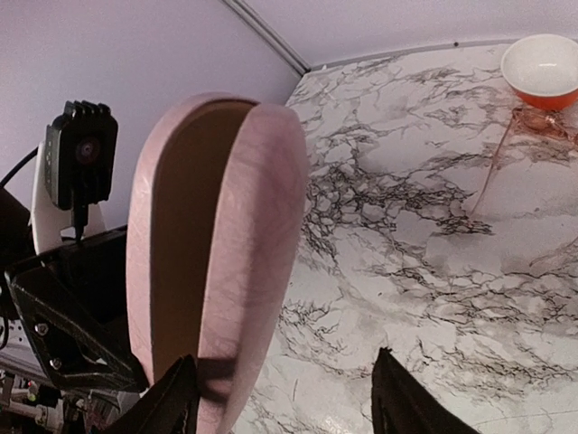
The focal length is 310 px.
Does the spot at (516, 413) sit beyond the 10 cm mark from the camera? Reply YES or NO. YES
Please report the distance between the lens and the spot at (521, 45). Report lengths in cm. I'd say 27.2 cm.
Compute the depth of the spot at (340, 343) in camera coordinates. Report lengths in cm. The depth is 34.2 cm.
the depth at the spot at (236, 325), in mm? Approximately 80 mm.
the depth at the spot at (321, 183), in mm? It's about 504 mm away.
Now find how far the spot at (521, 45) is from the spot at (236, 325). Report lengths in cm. Somewhere around 44.3 cm.
